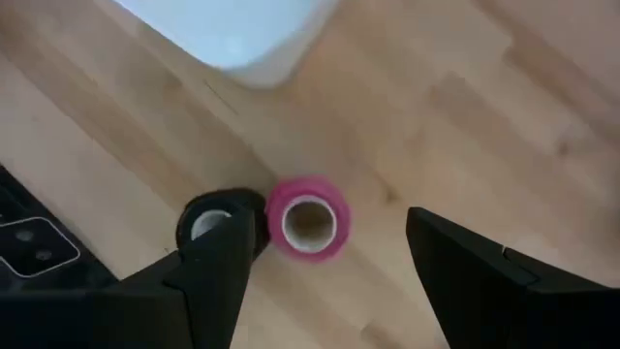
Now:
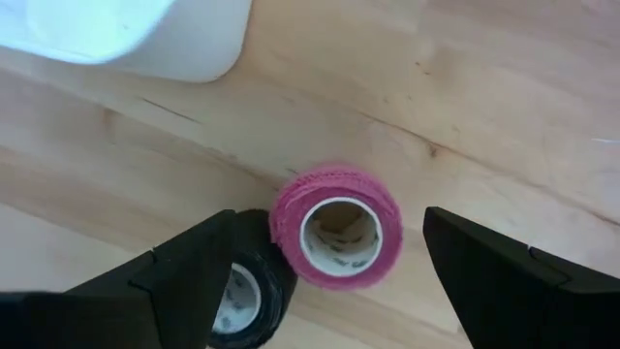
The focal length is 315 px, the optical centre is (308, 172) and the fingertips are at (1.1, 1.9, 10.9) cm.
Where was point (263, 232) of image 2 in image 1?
[256, 206]
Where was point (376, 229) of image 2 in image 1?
[332, 229]
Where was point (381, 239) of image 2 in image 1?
[333, 236]
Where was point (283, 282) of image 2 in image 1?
[259, 234]
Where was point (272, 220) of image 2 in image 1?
[268, 199]
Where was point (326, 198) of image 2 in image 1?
[308, 198]
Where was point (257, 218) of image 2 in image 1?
[253, 196]
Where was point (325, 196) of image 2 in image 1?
[308, 196]
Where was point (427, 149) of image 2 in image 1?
[386, 195]
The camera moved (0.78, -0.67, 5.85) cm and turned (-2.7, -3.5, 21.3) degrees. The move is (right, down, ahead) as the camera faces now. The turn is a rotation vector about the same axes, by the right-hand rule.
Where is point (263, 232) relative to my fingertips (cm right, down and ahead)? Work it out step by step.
In image 1: (256, 206)
Lens distortion: small
Without the rotation = (256, 206) rotated by (2.7, 3.5, -21.3) degrees = (288, 204)
Parallax in y = 204 − 232 = -28 px
Pixels from centre = 204 − 172 = 32 px
Depth = (focal length × move down − pixels from centre × move ahead) ÷ parallax = (315 × (-0.67) − 32 × 5.85) ÷ (-28) = (-211.05 − 187.2) ÷ (-28) = -398.25 ÷ (-28) = 14.2 cm
Right of the camera = (x − centre x) × depth ÷ focal length = (263 − 308) × 14.2 ÷ 315 = -2.0 cm
Down from the camera = (y − centre y) × depth ÷ focal length = (232 − 172) × 14.2 ÷ 315 = 2.7 cm
From the fingertips = (right, down, depth) − fingertips = (-2.0, 2.7, 14.2) − (1.1, 1.9, 10.9) = (-3.1, 0.8, 3.3) cm
Between the fingers? no
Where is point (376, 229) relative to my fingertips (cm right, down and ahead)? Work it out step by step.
In image 1: (332, 229)
Lens distortion: small
Without the rotation = (332, 229) rotated by (2.7, 3.5, -21.3) degrees = (367, 198)
Parallax in y = 198 − 229 = -31 px
Pixels from centre = 198 − 172 = 26 px
Depth = (focal length × move down − pixels from centre × move ahead) ÷ parallax = (315 × (-0.67) − 26 × 5.85) ÷ (-31) = (-211.05 − 152.1) ÷ (-31) = -363.15 ÷ (-31) = 11.7 cm
Right of the camera = (x − centre x) × depth ÷ focal length = (376 − 308) × 11.7 ÷ 315 = 2.5 cm
Down from the camera = (y − centre y) × depth ÷ focal length = (229 − 172) × 11.7 ÷ 315 = 2.1 cm
From the fingertips = (right, down, depth) − fingertips = (2.5, 2.1, 11.7) − (1.1, 1.9, 10.9) = (1.4, 0.2, 0.8) cm
Between the fingers? maybe
